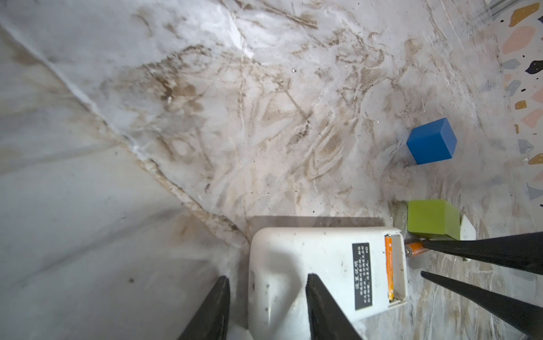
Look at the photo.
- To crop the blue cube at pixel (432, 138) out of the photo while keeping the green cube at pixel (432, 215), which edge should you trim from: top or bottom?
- Top
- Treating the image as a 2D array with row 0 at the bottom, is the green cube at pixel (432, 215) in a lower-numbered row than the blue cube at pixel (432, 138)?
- Yes
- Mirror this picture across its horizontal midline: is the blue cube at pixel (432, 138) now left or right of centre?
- Right
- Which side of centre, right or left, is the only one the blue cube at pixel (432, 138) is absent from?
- Left
